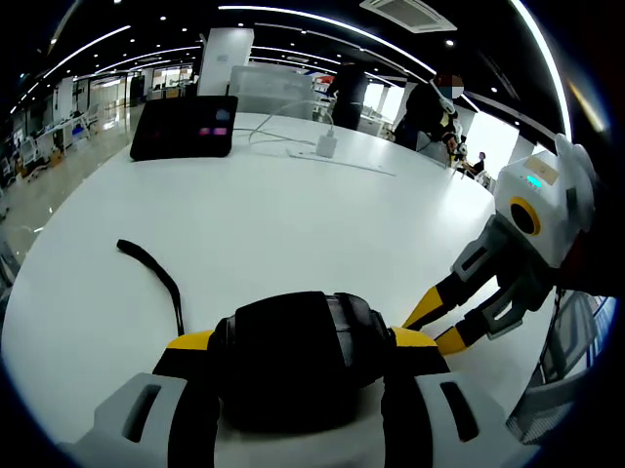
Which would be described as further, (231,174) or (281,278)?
(231,174)

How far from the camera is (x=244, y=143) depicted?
0.47 metres

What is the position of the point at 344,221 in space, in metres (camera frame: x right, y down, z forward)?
(0.052, -0.023, 0.288)

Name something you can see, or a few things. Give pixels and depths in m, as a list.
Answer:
- tape measure (293, 355): 0.060 m

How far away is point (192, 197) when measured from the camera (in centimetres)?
25.5

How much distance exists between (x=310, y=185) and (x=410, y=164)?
639mm

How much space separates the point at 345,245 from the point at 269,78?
108.5cm

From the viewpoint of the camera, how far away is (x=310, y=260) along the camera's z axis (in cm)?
21.7

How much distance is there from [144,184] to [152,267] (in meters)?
0.20

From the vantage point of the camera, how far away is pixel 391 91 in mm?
4862

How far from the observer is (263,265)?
198 millimetres

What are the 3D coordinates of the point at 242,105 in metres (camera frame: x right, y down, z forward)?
(-0.339, -0.691, 0.882)

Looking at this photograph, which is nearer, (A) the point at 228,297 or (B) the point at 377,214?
(A) the point at 228,297

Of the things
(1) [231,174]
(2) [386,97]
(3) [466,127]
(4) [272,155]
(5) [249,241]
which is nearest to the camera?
(5) [249,241]

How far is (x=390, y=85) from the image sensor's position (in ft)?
15.97

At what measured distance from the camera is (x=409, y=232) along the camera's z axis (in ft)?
1.02

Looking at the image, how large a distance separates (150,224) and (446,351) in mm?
326

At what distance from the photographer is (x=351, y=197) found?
0.35 meters
